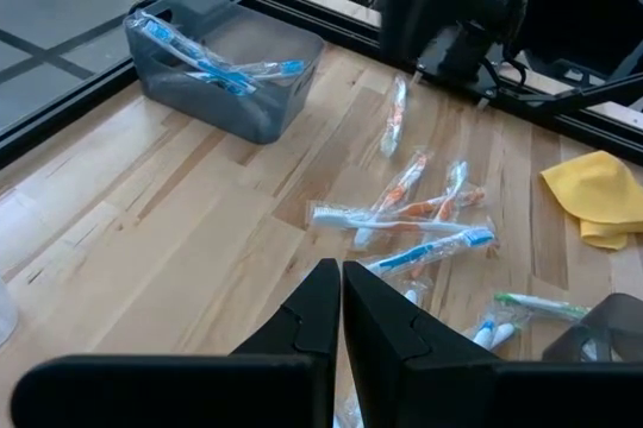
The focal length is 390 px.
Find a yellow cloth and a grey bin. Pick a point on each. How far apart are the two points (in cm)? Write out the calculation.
Yellow cloth: pixel (617, 208), depth ≈ 45.0 cm
Grey bin: pixel (247, 36), depth ≈ 52.2 cm
Offset in the image plane ≈ 50.6 cm
Depth offset = 52.2 − 45.0 = 7.2 cm
Straight-line distance = √(offset in the image plane² + depth offset²) = √(50.6² + 7.2²) = 51.1 cm
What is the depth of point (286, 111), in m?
0.422
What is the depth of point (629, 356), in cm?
26.5
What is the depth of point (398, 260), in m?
0.357
